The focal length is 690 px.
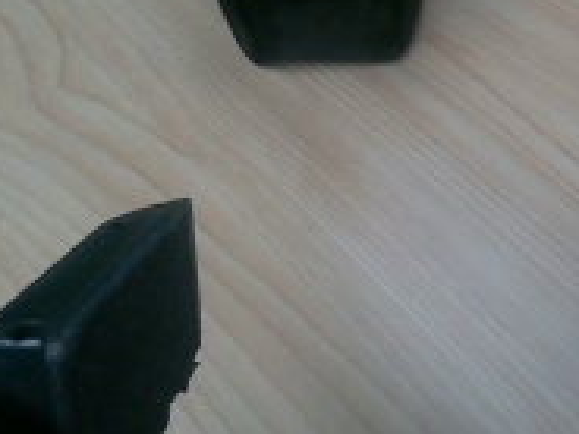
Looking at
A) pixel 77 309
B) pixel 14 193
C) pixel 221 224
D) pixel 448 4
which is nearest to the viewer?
pixel 77 309

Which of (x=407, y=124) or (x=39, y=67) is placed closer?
(x=407, y=124)

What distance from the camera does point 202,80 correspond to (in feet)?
0.782

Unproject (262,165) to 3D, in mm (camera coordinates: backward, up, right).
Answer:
(-211, 16, -7)

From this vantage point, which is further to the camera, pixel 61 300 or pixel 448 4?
pixel 448 4

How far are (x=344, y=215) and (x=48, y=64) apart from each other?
5.07 inches

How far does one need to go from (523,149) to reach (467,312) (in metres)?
0.058

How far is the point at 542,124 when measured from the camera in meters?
0.202

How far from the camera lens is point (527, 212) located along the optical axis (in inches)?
7.27

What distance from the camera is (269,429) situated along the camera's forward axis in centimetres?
16.3

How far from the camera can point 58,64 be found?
0.255 m

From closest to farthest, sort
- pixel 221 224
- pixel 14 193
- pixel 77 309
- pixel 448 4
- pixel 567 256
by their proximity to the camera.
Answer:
pixel 77 309
pixel 567 256
pixel 221 224
pixel 14 193
pixel 448 4

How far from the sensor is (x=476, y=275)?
0.176 metres

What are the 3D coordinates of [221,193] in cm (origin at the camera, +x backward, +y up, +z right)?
(-20.7, 0.7, -1.9)

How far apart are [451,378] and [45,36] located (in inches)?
7.72

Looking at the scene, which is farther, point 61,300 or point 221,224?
point 221,224

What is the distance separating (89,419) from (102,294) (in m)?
0.012

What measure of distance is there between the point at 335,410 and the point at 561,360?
0.183 ft

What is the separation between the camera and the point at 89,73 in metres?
0.250

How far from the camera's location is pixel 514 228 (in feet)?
0.597

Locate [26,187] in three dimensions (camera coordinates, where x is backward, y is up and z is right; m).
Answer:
(-0.222, 0.009, -0.078)

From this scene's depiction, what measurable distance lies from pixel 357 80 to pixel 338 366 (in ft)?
0.332

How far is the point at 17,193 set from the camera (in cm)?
22.1
